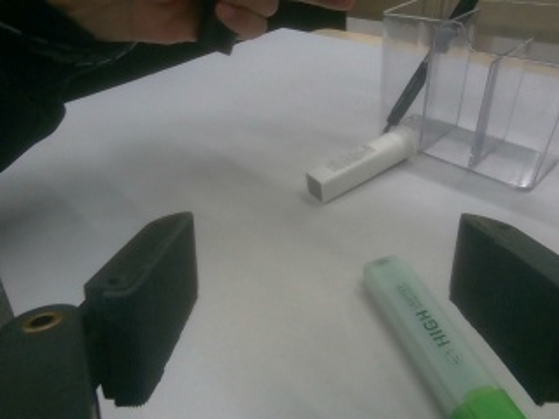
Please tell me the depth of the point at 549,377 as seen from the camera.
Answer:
6.9 cm.
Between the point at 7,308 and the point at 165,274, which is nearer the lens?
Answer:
The point at 165,274.
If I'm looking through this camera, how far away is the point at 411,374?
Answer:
16.7 cm.
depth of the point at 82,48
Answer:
23.5 cm.
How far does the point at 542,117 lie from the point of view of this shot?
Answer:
22.1 cm.
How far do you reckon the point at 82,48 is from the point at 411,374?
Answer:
25.8 cm.
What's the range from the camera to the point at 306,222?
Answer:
25.5 cm.
